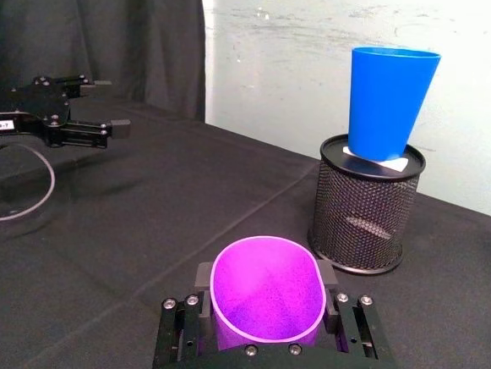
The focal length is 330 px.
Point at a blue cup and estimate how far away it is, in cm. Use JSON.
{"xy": [390, 79], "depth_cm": 23.1}
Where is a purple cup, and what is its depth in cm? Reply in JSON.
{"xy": [267, 288], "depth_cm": 16.8}
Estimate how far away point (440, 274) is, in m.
0.290
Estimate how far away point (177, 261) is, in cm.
29.5
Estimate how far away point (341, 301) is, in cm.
13.9
